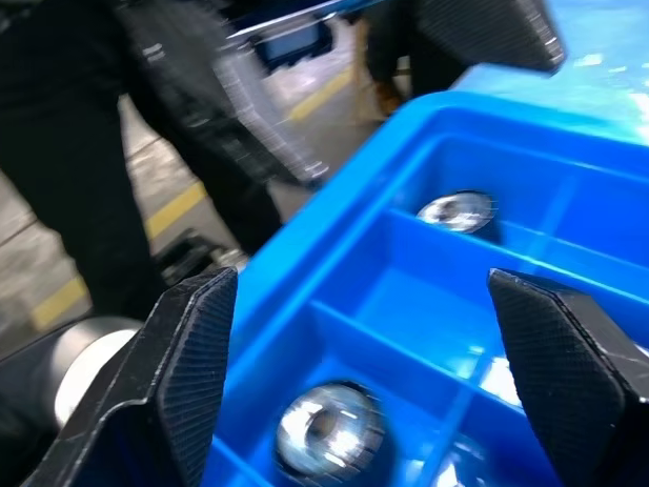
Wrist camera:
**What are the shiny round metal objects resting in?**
They are resting in separate compartments of a blue divided tray.

**The surface at column 411, row 470 further away than the surface at column 597, row 430? Answer yes or no.**
yes

**Which is closer to the camera if you compare the spot seen at column 327, row 428 and the surface at column 209, row 341?**
the surface at column 209, row 341

**What distance is there between the spot seen at column 327, row 428 and the surface at column 209, row 341?**
roughly 2.6 inches

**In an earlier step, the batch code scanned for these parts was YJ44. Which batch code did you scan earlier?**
The batch code scanned earlier was YJ44.

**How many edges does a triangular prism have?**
A triangular prism has nine edges.

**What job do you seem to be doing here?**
I seem to be picking up or placing round metal parts in a container with compartments.

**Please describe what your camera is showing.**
A blue divided tray holding shiny round metal parts sits between two dark ridged gripper fingers, with blurry dark shapes and a floor with yellow markings in the background.

